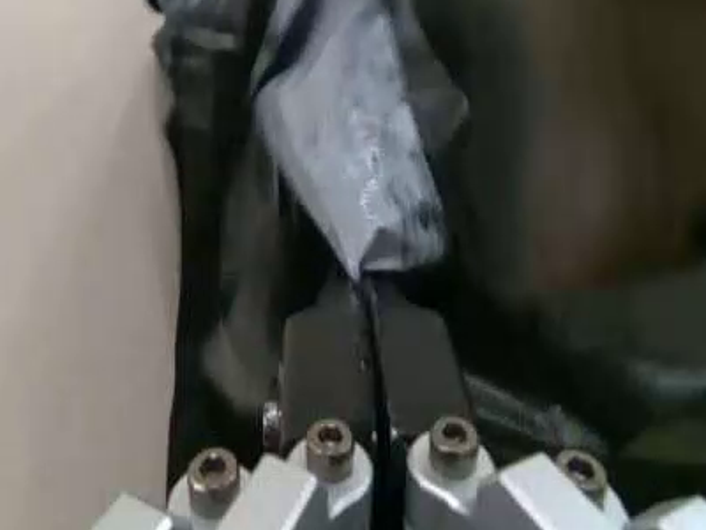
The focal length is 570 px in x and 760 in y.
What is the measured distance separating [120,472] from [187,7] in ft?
0.735

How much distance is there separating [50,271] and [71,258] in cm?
1.3

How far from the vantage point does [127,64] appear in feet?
1.158

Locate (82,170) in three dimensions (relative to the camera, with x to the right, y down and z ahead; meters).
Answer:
(-0.166, -0.043, 0.340)

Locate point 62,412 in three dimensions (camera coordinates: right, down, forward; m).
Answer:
(-0.179, 0.068, 0.338)

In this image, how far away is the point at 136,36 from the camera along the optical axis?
35.4cm

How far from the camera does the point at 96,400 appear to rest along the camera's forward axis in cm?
34.8

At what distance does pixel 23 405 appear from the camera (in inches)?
12.88

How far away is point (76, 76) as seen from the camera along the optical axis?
0.337 metres

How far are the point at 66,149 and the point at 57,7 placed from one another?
6.2 centimetres

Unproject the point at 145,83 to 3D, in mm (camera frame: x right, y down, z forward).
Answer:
(-133, -87, 360)

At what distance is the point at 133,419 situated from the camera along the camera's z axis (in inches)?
14.20

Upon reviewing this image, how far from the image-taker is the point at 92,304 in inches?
13.61

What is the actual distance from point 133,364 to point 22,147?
4.68 inches

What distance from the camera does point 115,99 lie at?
35.0cm

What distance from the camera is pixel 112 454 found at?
0.354 m

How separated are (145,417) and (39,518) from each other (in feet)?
0.252
